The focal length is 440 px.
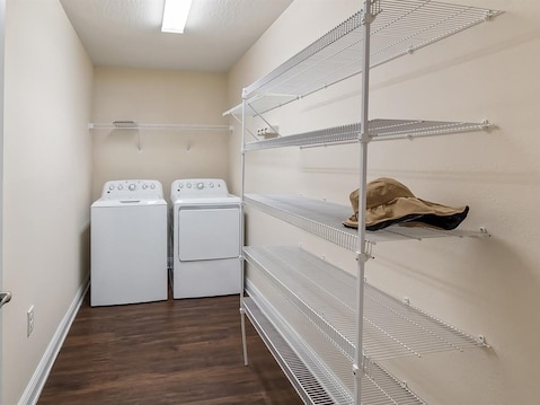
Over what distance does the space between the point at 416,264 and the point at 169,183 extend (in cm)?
384

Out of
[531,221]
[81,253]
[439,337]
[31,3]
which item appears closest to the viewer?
[531,221]

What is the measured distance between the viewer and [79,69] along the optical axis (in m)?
3.79

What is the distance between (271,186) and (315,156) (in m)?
0.97

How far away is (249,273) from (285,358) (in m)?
1.93

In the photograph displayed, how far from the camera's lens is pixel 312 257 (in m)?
2.44

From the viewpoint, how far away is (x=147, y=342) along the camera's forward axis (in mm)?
3059

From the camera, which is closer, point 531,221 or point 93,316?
point 531,221

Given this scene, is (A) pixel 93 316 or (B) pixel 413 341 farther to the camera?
(A) pixel 93 316

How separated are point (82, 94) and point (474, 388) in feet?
12.8

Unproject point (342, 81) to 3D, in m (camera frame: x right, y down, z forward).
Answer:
(0.35, -0.58, 2.08)

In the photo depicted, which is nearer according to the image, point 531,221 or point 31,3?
point 531,221

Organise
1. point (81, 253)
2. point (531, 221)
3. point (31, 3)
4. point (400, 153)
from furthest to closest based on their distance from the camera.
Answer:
point (81, 253), point (31, 3), point (400, 153), point (531, 221)

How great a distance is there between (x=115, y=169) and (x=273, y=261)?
9.76 ft

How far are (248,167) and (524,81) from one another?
312 cm

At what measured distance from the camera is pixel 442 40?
1362mm

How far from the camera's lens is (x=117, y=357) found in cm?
283

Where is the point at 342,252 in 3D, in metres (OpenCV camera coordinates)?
(0.35, 0.24, 2.09)

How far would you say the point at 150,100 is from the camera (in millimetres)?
4843

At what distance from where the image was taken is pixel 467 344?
1250 millimetres

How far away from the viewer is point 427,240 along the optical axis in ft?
4.77

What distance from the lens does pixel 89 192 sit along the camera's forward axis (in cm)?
450

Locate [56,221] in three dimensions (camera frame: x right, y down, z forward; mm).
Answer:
(-1360, 123, 2906)
